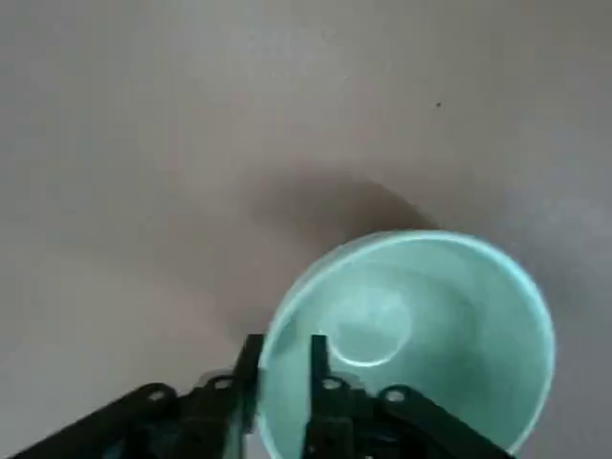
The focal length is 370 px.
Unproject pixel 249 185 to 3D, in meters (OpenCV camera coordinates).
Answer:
(-0.030, -0.025, 0.190)

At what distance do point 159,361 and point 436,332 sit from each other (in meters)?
0.162

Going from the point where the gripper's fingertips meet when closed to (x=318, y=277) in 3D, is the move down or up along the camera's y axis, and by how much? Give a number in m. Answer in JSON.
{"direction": "up", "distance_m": 0.035}

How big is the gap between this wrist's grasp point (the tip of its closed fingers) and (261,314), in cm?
5.5

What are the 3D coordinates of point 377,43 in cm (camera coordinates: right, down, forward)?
(3.2, -8.7, 16.7)

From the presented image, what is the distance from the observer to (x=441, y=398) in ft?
0.557

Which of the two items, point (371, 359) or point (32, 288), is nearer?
point (371, 359)

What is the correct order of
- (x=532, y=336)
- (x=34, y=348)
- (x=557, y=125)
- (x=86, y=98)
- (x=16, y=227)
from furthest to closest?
(x=34, y=348) → (x=16, y=227) → (x=86, y=98) → (x=557, y=125) → (x=532, y=336)

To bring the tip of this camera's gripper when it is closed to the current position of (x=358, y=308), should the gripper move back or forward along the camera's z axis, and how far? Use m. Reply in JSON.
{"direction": "forward", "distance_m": 0.029}

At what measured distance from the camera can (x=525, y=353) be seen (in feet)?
0.462

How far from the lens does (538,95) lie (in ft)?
0.541

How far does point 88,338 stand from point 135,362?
0.033m

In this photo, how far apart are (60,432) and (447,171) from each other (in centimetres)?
17.3

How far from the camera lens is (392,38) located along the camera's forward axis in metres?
0.166

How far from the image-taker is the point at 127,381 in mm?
230

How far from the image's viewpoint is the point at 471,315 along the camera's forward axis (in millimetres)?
162

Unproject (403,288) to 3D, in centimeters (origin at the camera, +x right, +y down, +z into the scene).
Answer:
(4.6, 2.6, 17.8)

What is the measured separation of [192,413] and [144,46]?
0.555ft

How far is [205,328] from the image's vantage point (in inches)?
8.42

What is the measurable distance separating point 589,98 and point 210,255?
0.641 feet

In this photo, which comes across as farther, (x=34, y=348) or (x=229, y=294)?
(x=34, y=348)

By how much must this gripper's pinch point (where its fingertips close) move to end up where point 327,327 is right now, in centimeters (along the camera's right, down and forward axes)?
(1.8, -0.4, 3.1)

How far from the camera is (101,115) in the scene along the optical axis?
190 millimetres

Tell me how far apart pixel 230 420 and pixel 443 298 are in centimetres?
11.3

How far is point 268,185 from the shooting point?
189 mm

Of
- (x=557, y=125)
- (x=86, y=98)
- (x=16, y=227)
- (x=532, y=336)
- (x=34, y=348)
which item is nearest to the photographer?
(x=532, y=336)
